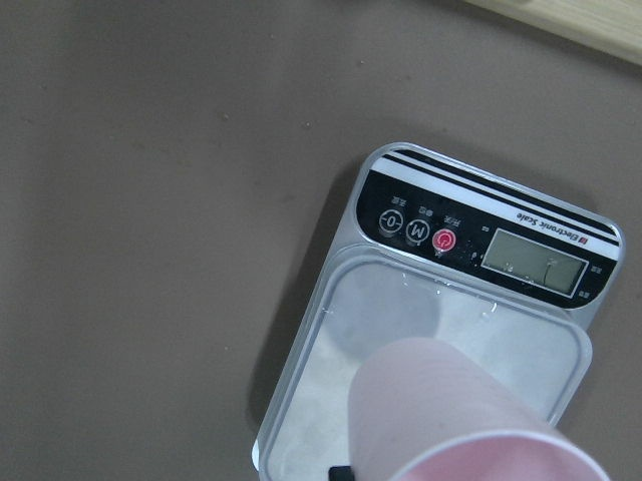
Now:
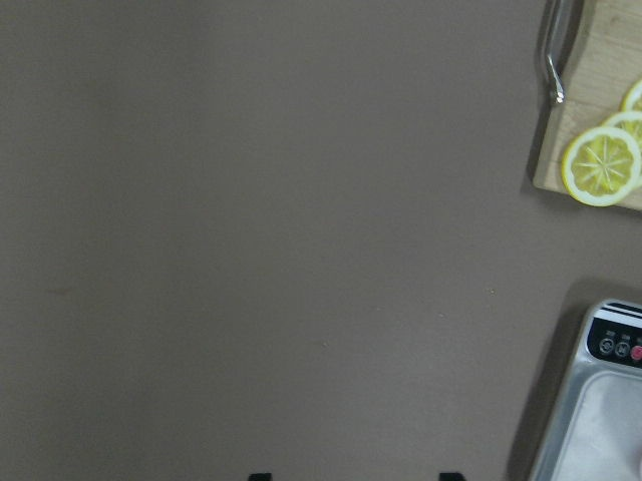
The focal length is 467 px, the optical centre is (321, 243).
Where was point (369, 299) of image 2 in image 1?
[18, 106]
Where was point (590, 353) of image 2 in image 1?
[360, 229]
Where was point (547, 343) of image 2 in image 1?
[315, 216]
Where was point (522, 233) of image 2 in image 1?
[270, 22]
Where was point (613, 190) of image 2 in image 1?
out of view
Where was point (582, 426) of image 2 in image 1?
[331, 343]
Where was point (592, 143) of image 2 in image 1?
out of view
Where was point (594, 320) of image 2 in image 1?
[371, 174]
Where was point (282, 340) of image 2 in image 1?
out of view
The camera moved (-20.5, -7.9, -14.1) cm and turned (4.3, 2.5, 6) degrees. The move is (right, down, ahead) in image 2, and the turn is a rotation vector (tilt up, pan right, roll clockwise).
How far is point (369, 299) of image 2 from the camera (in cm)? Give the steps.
Same point in image 1: (18, 106)
Lens distortion: small
Corrected for the turn = (18, 106) rotated by (-4.3, -2.5, -6) degrees = (-18, 173)
Parallax in x = -18 - 369 = -387 px
Pixels from centre = -18 - 321 = -339 px
Depth = (focal length · move right - pixels from centre · move ahead) / parallax = (467 · (-20.5) - (-339) · (-14.1)) / (-387) = (-9573.5 - 4779.9) / (-387) = -14353.4 / (-387) = 37.1 cm
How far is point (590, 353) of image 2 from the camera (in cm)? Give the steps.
Same point in image 1: (360, 229)
Lens distortion: small
Corrected for the turn = (360, 229) rotated by (-4.3, -2.5, -6) degrees = (340, 261)
Parallax in x = 340 - 590 = -250 px
Pixels from centre = 340 - 321 = 19 px
Depth = (focal length · move right - pixels from centre · move ahead) / parallax = (467 · (-20.5) - 19 · (-14.1)) / (-250) = (-9573.5 - (-267.9)) / (-250) = -9305.6 / (-250) = 37.2 cm
